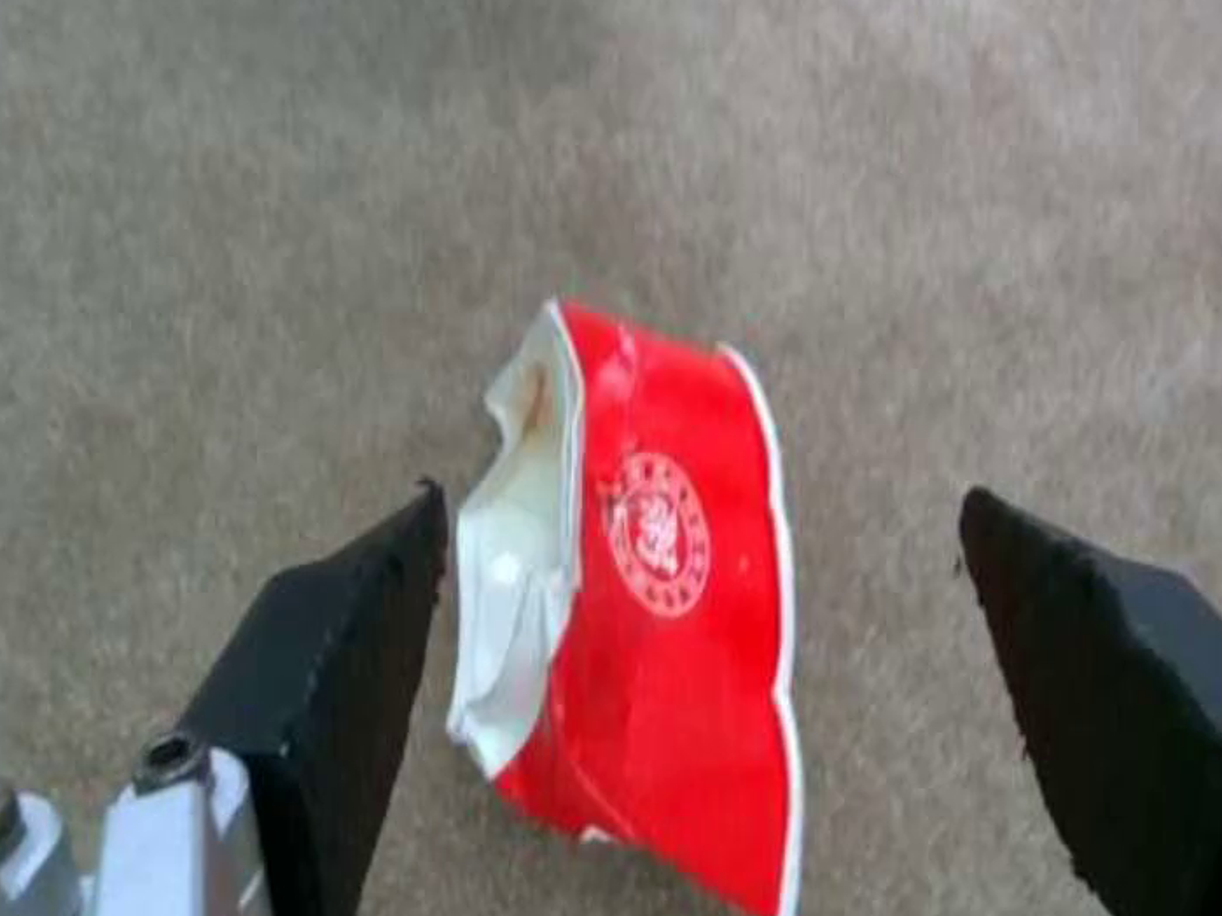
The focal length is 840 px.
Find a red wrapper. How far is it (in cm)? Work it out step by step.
Position in the image: (619, 539)
Opposite edges: (462, 609), (794, 624)
Size in the image = sqrt((794 - 462)^2 + (624 - 609)^2) = 332 px
Physical size: about 10.1 cm
Depth = focal length * physical size / size in the image = 840 * 10.1 / 332 = 25.6 cm
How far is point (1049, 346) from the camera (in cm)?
37.7
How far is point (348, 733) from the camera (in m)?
0.098
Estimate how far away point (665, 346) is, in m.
0.283
